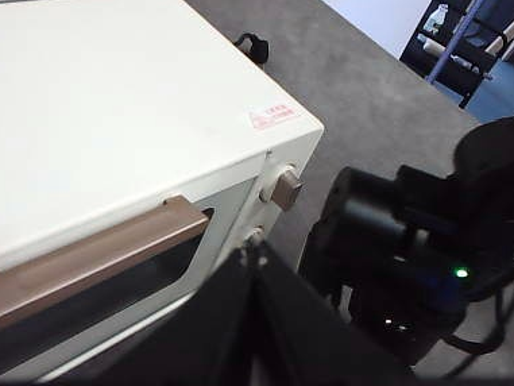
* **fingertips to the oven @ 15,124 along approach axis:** 23.4 centimetres
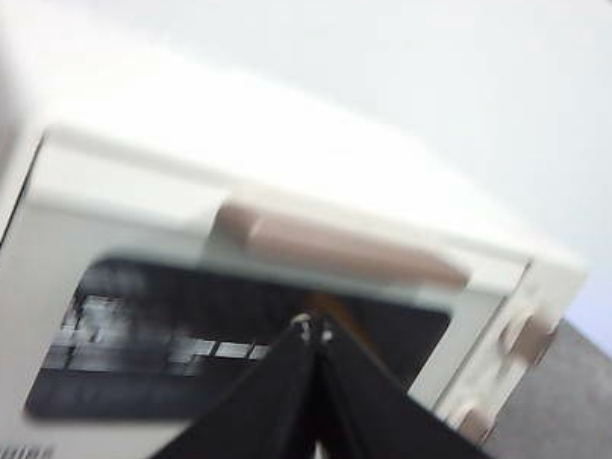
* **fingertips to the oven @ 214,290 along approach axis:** 16.4 centimetres
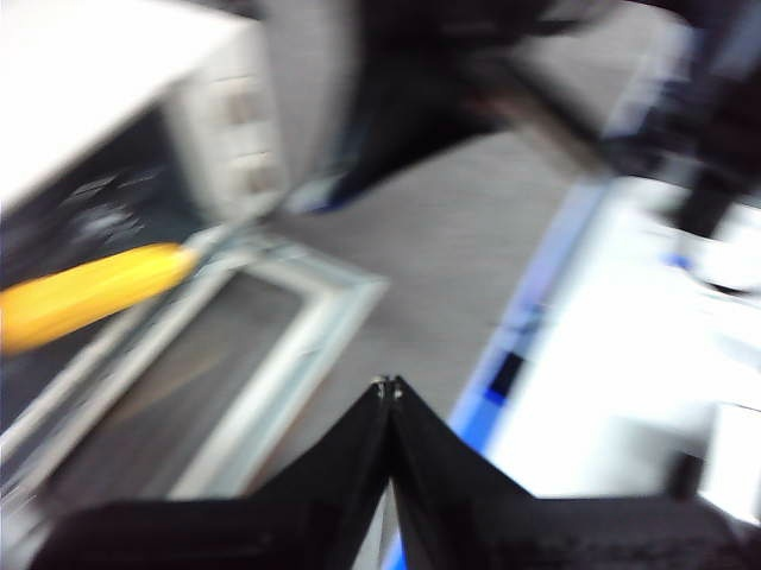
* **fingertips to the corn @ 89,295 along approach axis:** 25.7 centimetres
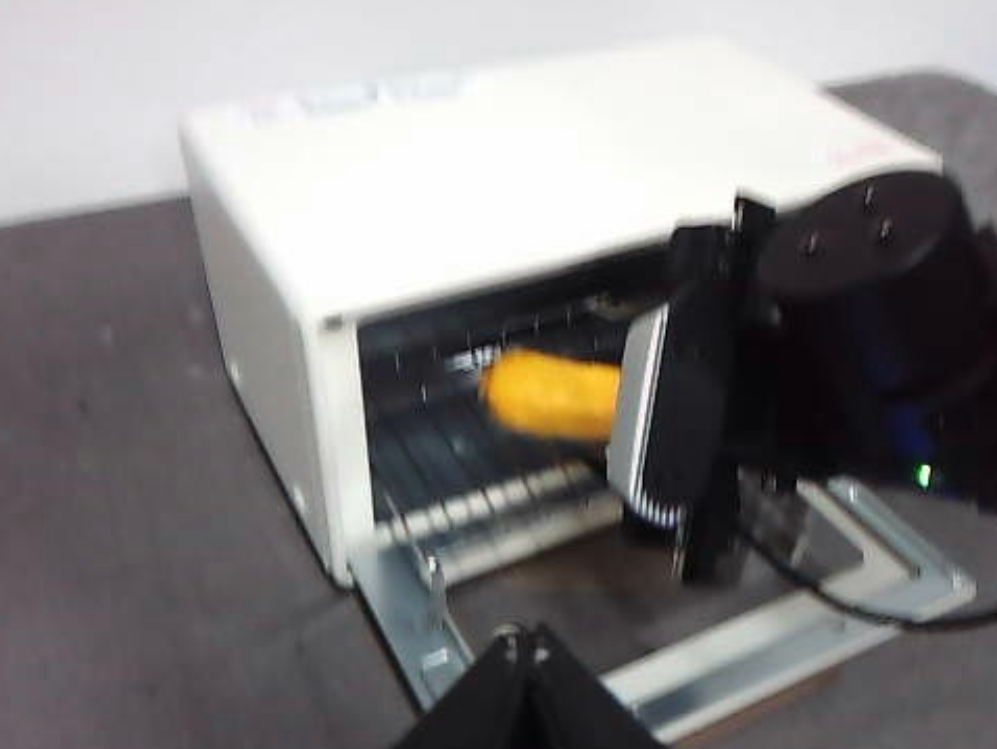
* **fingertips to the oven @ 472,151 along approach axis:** 40.4 centimetres
